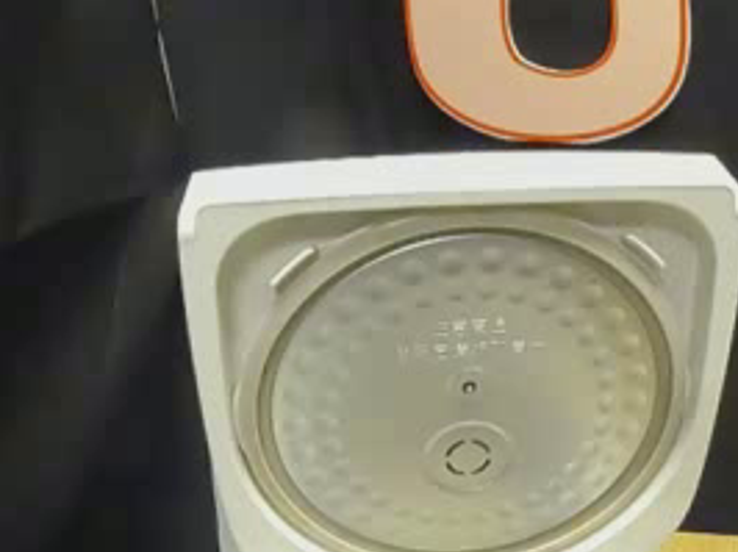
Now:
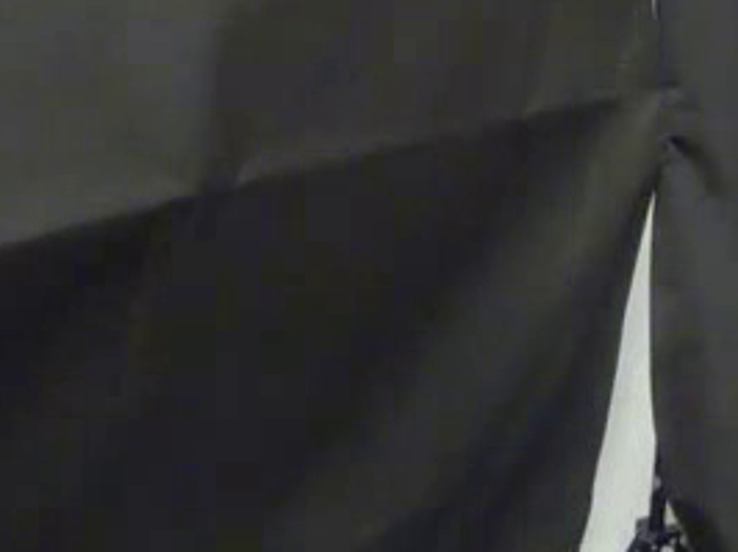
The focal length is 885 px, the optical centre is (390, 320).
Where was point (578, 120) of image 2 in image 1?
[94, 224]
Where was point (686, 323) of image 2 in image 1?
hidden
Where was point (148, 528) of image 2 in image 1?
out of view
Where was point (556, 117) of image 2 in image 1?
[56, 224]
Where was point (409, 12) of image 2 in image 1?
out of view
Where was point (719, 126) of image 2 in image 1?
hidden
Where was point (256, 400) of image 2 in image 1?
out of view
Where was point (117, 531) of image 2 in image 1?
out of view
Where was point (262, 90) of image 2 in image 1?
out of view
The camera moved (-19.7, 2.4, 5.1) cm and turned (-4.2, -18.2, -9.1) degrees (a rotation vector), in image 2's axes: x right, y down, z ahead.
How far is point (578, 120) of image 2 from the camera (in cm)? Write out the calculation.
Same point in image 1: (94, 224)
Lens distortion: too large to triangulate
Depth by eye ≈ 88.6 cm
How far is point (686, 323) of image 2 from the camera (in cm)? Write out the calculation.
Same point in image 1: hidden, so can't triangulate
Depth by eye ≈ 109.7 cm
